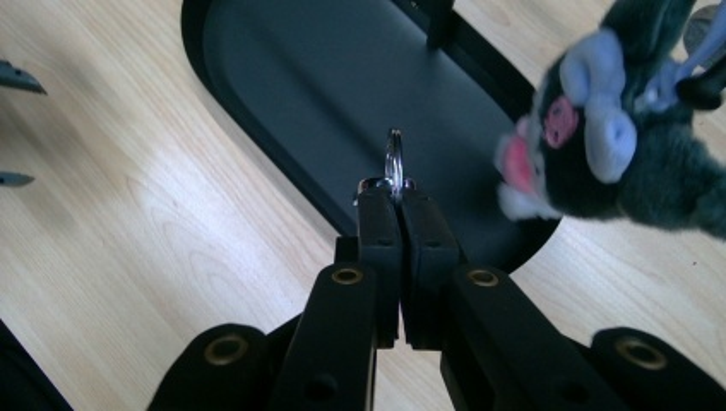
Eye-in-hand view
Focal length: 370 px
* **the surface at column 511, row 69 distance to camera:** 24.0 cm
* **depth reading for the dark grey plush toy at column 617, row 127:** 11.8 cm
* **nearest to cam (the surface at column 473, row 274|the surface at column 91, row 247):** the surface at column 473, row 274
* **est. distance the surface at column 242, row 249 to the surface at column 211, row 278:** 3.0 cm
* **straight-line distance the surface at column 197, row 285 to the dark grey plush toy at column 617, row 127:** 26.2 cm
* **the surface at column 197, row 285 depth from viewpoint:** 26.6 cm
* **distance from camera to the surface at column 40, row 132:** 28.3 cm
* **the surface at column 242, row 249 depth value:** 26.7 cm
